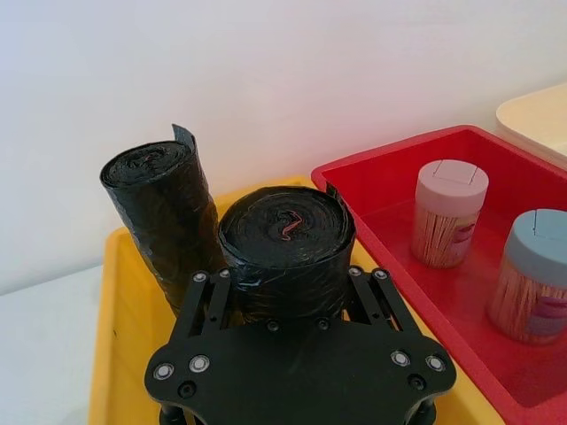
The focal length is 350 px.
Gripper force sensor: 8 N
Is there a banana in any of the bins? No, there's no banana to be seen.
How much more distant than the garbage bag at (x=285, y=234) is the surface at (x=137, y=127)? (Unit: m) Approximately 0.189 m
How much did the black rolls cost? Can't tell from a photo.
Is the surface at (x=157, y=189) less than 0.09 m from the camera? No
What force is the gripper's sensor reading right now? The gripper's force sensor reads 8 N.
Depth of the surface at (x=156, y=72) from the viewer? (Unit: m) Approximately 0.294 m
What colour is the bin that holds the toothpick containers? The bin with the toothpicks is red.
